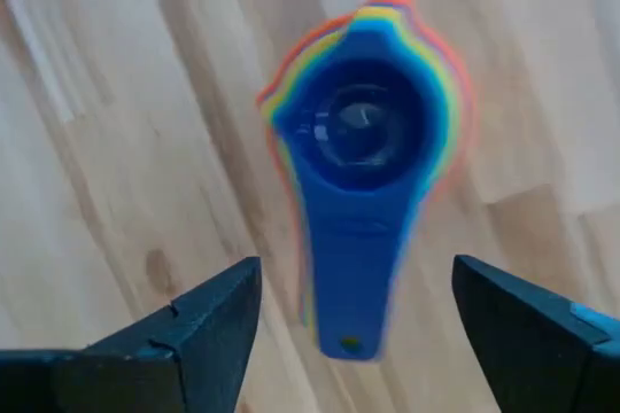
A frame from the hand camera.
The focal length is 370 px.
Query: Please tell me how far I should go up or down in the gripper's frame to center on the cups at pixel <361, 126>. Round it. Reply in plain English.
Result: For the arm to point straight at the cups at pixel <361, 126>, its up/down shift in the gripper's frame is 0.03 m up.
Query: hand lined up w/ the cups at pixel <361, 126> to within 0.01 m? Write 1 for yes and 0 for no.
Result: 0
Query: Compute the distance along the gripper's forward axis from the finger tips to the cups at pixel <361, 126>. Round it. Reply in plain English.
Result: Only counting the approach direction, the cups at pixel <361, 126> is forward of the fingertip plane by 0.05 m.
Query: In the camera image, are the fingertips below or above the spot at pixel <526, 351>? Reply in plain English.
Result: The fingertips appear above the spot at pixel <526, 351> in the camera image.
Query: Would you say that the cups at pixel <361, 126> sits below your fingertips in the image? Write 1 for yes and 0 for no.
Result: 0.
